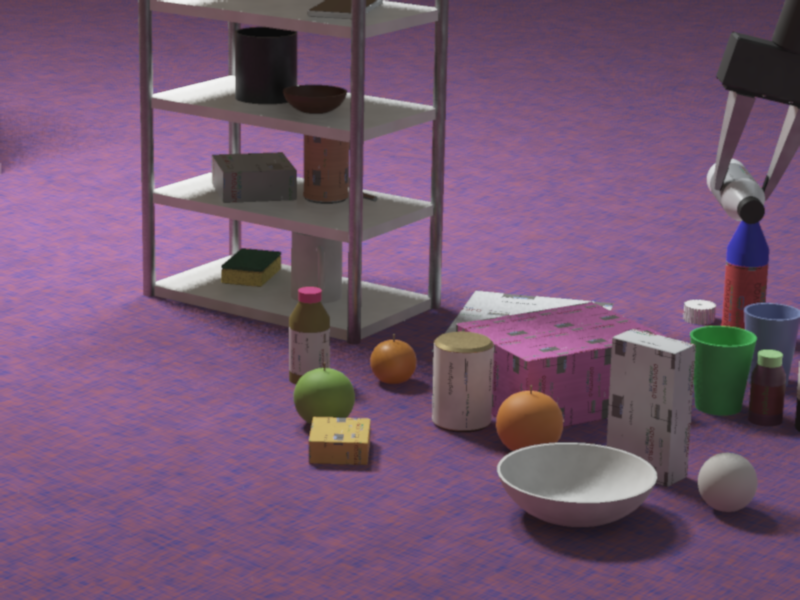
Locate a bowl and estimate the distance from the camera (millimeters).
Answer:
[315, 98], 2930 millimeters

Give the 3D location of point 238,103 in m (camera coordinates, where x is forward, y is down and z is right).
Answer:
(3.020, -0.281, -0.231)

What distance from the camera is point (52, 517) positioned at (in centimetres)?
233.9

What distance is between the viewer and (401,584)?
7.188 ft

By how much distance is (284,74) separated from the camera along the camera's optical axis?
3.014 metres

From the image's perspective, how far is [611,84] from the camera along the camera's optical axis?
472.6 centimetres

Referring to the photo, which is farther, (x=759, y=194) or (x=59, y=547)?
(x=759, y=194)

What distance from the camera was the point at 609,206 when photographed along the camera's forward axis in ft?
12.114

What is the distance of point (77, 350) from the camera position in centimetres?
288.9

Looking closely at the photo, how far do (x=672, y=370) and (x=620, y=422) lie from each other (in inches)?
4.11

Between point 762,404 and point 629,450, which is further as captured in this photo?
point 762,404

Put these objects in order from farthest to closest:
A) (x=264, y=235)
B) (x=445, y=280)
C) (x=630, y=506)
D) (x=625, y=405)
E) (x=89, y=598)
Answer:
(x=264, y=235) > (x=445, y=280) > (x=625, y=405) > (x=630, y=506) > (x=89, y=598)

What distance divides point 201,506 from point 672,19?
347.1cm

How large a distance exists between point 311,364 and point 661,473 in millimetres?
529

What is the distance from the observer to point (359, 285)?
291.5 centimetres

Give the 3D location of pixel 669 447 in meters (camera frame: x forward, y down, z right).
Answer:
(2.445, 0.171, 0.312)

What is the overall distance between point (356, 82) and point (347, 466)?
587 mm

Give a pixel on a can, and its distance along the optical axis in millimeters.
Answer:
(462, 381), 2593 millimeters

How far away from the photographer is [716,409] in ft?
8.832
